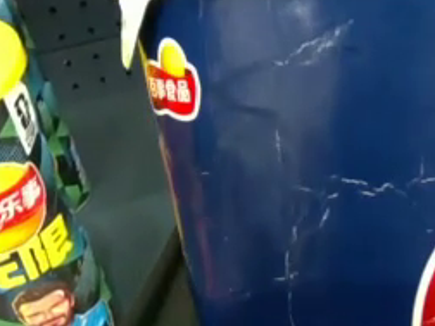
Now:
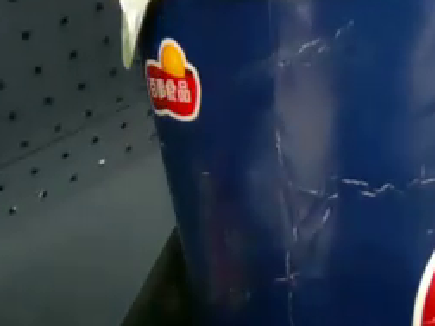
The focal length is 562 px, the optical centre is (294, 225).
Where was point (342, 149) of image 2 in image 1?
on the gripper
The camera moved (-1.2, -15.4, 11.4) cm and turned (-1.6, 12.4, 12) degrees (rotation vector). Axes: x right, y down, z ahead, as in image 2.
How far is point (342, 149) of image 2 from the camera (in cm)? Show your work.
Match in image 1: it moves with the camera, so can't triangulate
Depth by eye ≈ 5.5 cm
